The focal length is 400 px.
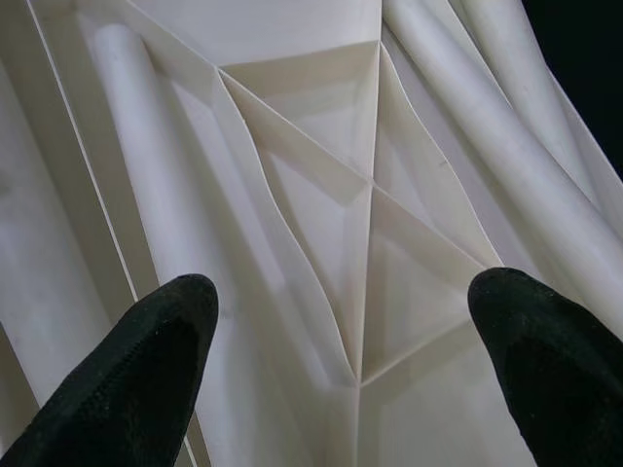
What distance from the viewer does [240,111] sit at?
0.173 m

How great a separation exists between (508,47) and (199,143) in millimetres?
170

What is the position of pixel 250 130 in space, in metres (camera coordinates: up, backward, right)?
(0.045, -0.177, -0.027)

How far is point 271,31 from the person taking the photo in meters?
0.190

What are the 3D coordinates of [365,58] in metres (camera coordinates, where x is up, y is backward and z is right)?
(0.089, -0.204, 0.029)

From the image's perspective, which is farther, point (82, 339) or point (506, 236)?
point (506, 236)

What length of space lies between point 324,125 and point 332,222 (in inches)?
1.90

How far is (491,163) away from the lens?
186mm

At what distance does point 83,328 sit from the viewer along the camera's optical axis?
12.4cm

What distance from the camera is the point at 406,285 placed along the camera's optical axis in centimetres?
16.9

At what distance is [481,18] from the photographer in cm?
21.2

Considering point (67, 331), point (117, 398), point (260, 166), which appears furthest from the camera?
point (260, 166)

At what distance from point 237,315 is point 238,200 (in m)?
0.048

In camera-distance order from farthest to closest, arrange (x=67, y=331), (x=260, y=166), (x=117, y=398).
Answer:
(x=260, y=166) → (x=67, y=331) → (x=117, y=398)

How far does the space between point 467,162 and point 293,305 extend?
0.113 meters

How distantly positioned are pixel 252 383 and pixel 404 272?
0.262 feet

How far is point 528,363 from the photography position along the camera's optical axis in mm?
74

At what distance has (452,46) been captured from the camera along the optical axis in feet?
0.647

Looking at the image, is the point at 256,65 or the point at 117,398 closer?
the point at 117,398

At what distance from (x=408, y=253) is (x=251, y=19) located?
134 mm

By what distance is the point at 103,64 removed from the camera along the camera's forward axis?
0.536ft

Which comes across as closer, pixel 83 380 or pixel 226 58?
pixel 83 380

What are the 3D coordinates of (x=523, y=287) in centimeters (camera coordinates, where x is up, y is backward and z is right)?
(-1.2, -8.3, 4.5)
